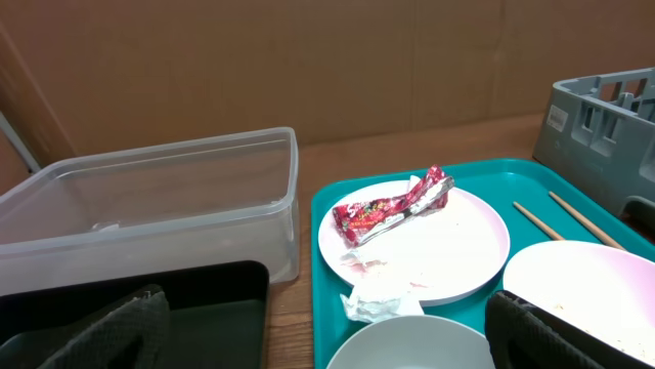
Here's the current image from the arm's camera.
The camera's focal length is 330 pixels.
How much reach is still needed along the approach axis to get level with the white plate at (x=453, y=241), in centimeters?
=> about 21 cm
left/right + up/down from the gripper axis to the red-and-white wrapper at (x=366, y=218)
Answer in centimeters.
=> right 4 cm, then down 11 cm
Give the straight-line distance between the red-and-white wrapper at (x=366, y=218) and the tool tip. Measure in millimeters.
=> about 258 mm
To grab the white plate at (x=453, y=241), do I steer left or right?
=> right
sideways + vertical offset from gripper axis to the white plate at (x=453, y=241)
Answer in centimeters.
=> right 13 cm, then down 13 cm
